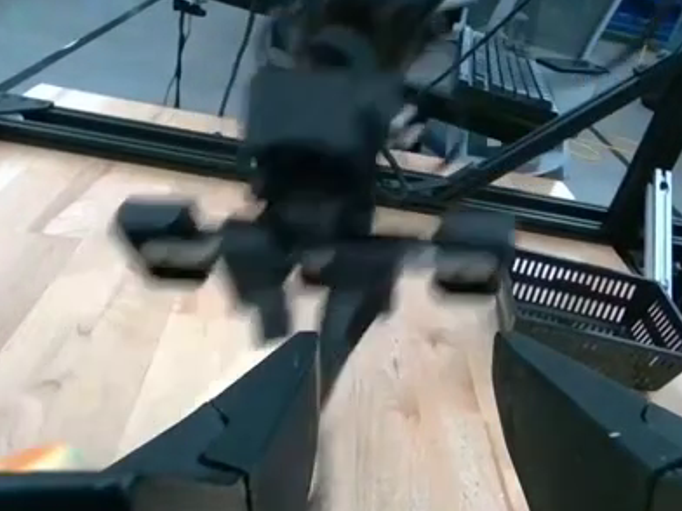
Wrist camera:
> Is point column 267, row 115 nearer to the camera than point column 213, row 454, or the other way round?
Point column 213, row 454.
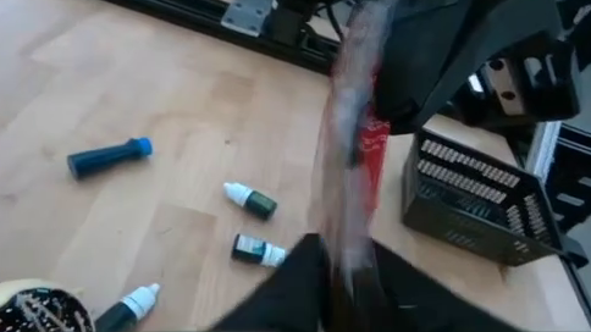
> Is point column 53, row 120 nearer to the camera than point column 178, row 321, or the other way round?
Point column 178, row 321.
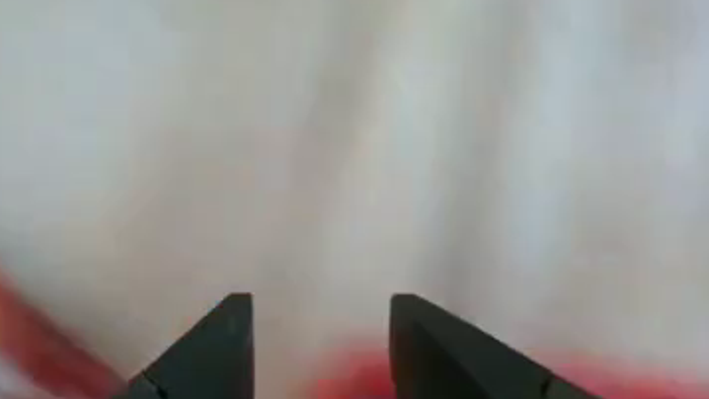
> Is point column 534, row 76 nearer to the camera than point column 239, row 239, or the other way round?
Point column 239, row 239.
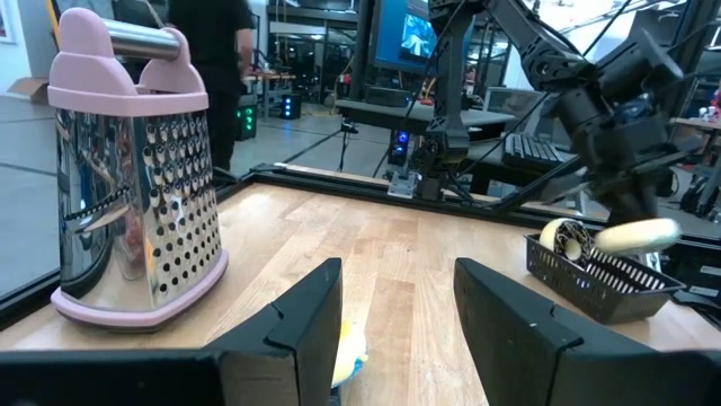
> Is point column 417, row 26 nearer to the camera than point column 188, row 68, or the other way round?
Point column 188, row 68.
